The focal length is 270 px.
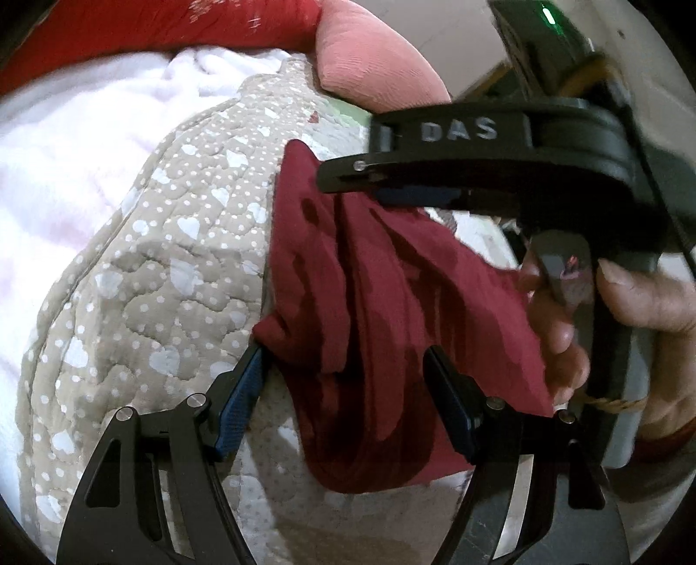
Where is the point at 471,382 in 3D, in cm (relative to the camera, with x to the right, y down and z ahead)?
(4.6, 3.6, 8.5)

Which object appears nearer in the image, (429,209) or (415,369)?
(415,369)

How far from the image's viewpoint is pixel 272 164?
18.1 cm

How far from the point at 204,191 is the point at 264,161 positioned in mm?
66

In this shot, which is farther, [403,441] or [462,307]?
[462,307]

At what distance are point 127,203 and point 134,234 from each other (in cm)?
1.8

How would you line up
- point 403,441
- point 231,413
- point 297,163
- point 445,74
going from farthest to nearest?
point 445,74
point 297,163
point 403,441
point 231,413

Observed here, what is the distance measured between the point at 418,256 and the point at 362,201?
51 mm

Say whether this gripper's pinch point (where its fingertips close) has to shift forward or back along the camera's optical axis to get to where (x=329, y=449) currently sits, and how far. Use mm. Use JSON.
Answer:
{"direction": "back", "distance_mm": 33}

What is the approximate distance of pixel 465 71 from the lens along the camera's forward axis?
1381 millimetres

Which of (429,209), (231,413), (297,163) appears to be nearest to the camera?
(231,413)

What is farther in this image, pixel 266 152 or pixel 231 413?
pixel 266 152

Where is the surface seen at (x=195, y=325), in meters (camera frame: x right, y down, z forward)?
(-0.060, 0.017, 0.096)

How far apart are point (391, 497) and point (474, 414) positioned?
0.276 ft

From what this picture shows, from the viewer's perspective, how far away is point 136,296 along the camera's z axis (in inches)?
3.24

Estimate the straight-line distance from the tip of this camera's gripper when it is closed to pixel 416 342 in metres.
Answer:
0.038

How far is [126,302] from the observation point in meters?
0.078

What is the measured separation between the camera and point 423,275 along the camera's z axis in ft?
0.557

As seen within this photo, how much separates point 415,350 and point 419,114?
10.6 centimetres

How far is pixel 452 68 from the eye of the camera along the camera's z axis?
138.2 centimetres

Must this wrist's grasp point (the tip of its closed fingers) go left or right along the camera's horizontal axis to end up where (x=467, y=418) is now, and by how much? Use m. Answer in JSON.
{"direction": "right", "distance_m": 0.038}

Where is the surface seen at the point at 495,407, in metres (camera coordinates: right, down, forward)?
(0.048, 0.039, 0.069)

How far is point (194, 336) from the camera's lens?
9.3cm

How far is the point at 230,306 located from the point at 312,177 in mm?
95

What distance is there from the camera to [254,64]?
0.846 feet

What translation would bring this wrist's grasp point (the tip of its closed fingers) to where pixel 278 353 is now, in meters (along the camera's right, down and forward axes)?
(-0.027, -0.006, -0.023)

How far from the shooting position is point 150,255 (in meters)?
0.093
